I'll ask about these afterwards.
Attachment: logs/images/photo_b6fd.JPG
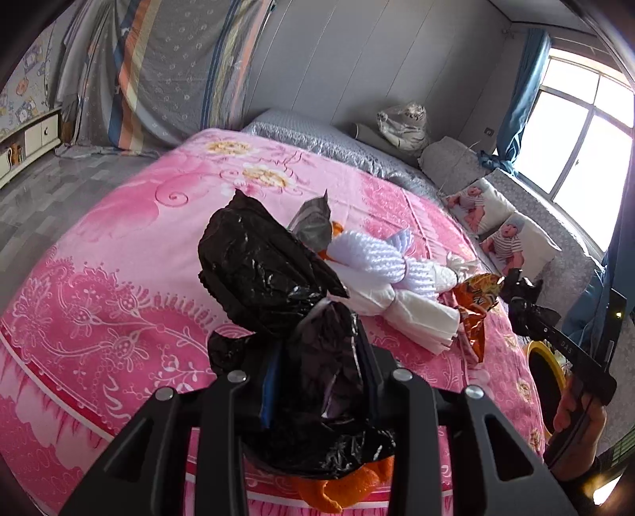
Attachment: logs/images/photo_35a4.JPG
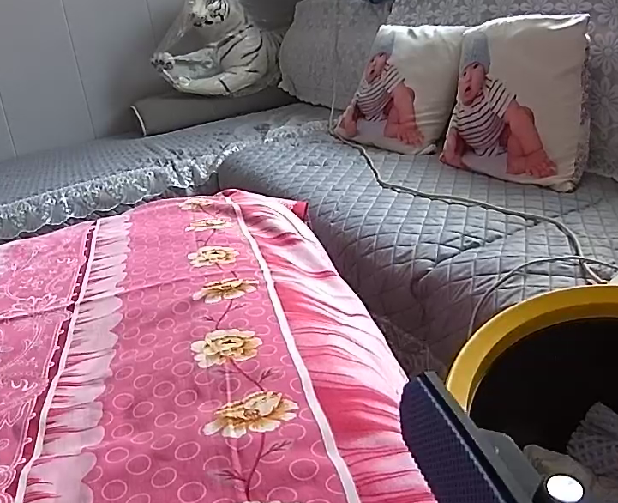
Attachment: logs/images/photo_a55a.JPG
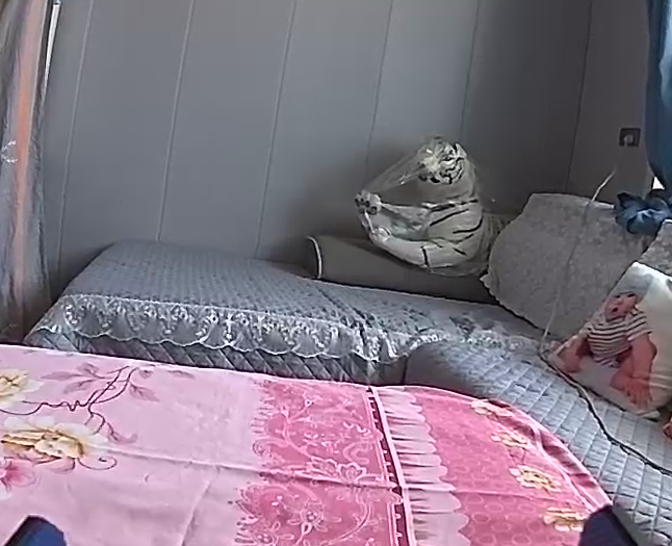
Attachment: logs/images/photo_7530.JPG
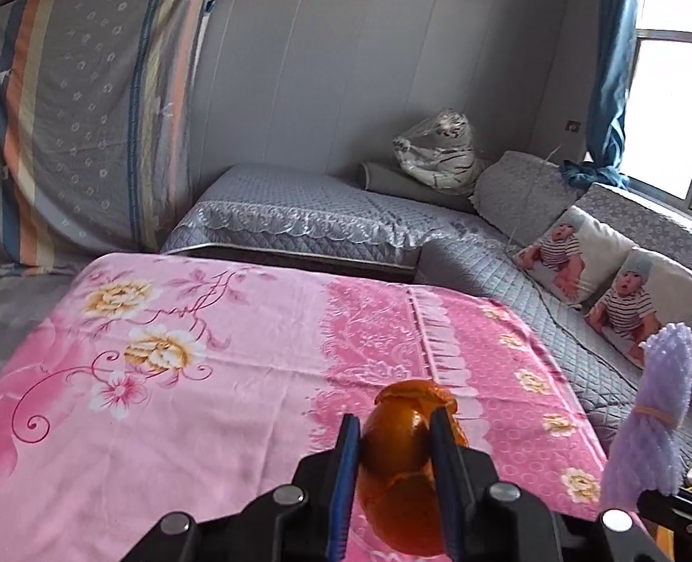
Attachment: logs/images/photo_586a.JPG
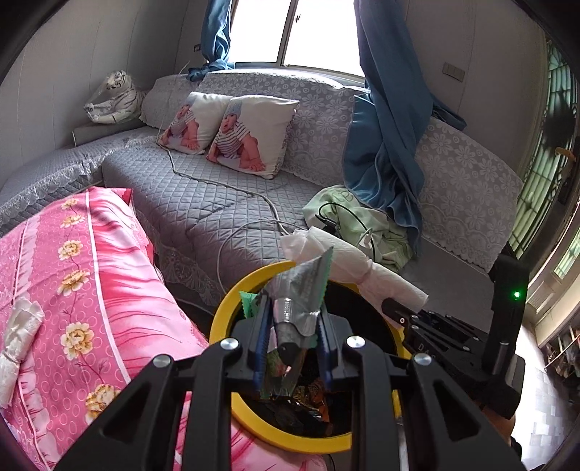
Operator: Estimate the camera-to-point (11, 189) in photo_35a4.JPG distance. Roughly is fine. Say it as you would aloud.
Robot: One hundred sixty centimetres
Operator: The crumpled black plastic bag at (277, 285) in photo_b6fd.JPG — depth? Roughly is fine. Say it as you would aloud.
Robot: Eleven centimetres
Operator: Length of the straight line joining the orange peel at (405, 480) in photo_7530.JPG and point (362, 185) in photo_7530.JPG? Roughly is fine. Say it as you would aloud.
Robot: Two hundred fourteen centimetres
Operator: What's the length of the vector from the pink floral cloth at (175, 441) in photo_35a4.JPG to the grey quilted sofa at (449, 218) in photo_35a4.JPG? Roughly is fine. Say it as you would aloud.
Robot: Seventy centimetres
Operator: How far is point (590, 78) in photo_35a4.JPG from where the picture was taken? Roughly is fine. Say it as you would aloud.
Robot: One hundred centimetres
